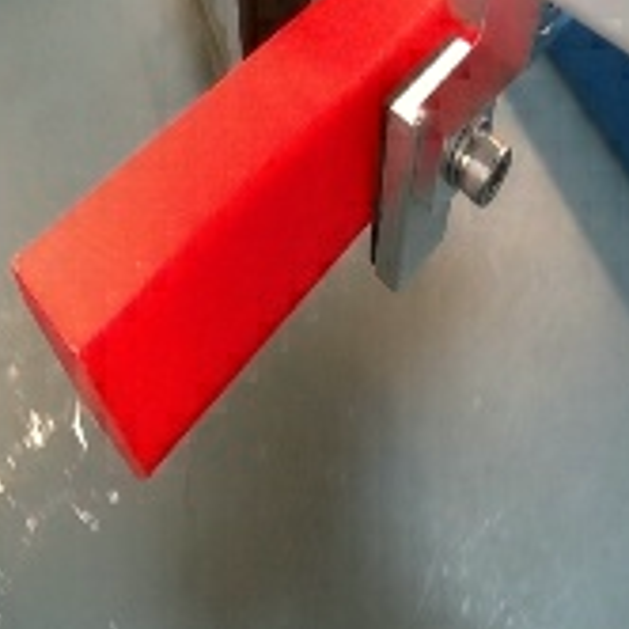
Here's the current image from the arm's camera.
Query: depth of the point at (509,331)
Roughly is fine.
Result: 22 cm
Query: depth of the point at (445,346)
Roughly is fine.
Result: 22 cm
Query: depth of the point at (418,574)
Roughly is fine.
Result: 18 cm
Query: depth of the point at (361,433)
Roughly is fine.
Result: 20 cm
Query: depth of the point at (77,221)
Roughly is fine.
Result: 11 cm
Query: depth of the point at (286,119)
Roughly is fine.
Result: 12 cm
